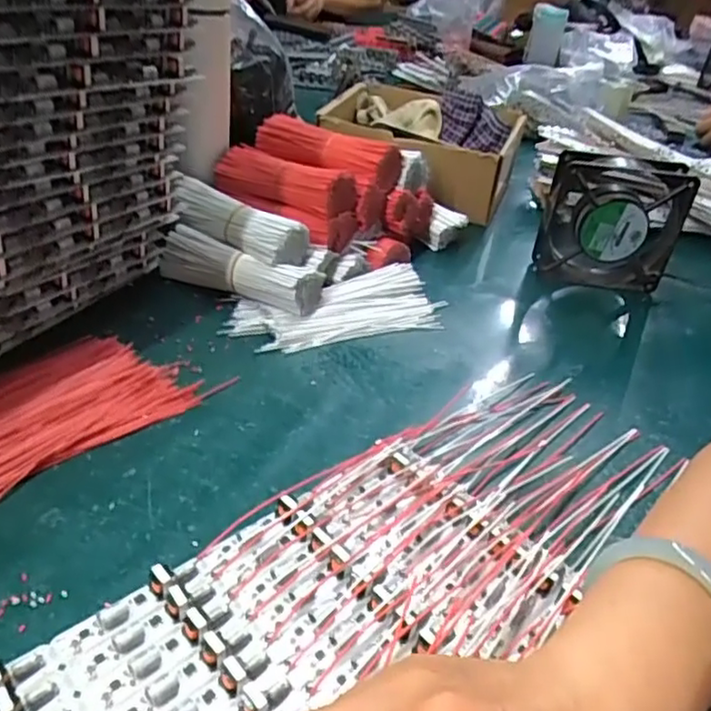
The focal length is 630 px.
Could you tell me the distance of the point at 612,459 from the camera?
16.68 inches

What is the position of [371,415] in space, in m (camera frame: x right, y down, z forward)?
(0.011, 0.042, 0.441)

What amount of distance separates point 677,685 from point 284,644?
6.37 inches

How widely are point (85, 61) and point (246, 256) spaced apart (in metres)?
0.189

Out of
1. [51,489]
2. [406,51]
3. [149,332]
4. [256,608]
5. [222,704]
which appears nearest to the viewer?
[222,704]

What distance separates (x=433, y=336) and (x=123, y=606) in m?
0.322

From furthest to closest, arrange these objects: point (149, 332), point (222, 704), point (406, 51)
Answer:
1. point (406, 51)
2. point (149, 332)
3. point (222, 704)

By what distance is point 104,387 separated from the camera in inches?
16.05

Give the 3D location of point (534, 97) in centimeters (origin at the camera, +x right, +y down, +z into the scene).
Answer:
(29.3, -42.2, 103.7)

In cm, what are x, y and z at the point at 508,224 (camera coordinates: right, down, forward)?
(17.9, -15.3, 73.9)

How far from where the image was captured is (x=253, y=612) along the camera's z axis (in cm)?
30.2

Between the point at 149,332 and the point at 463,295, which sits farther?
the point at 463,295

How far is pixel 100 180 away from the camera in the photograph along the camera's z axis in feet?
1.396

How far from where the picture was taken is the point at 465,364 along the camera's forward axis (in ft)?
1.662

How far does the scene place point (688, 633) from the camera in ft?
0.780

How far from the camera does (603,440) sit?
43.7 centimetres

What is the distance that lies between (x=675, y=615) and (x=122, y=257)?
1.436 feet

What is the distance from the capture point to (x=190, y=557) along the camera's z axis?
1.062ft

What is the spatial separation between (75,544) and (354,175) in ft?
1.241

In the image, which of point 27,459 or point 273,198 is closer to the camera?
point 27,459

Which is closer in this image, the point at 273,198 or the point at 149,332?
the point at 149,332

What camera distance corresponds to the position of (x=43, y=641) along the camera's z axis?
0.916ft

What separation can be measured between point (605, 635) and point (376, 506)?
147mm
